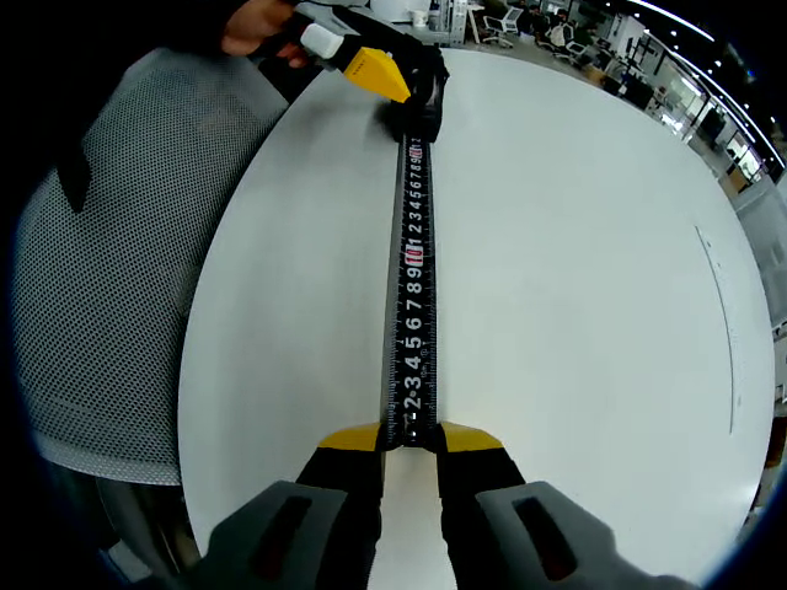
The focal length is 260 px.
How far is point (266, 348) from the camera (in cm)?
14.2
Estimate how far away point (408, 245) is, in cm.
14.3
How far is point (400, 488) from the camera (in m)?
0.113
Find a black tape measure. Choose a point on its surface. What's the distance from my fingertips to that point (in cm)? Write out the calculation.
Where the fingertips would meet: pixel (410, 421), depth ~ 12.5 cm
Black tape measure: pixel (411, 420), depth ~ 10.7 cm
Forward = object depth - fingertip depth = 10.7 - 12.5 = -1.8 cm
Right of the fingertips ~ 0.0 cm
Down from the fingertips ~ -0.9 cm
Total distance = sqrt(forward**2 + right**2 + down**2) = sqrt((-1.8)**2 + 0.0**2 + (-0.9)**2) = 2.0 cm
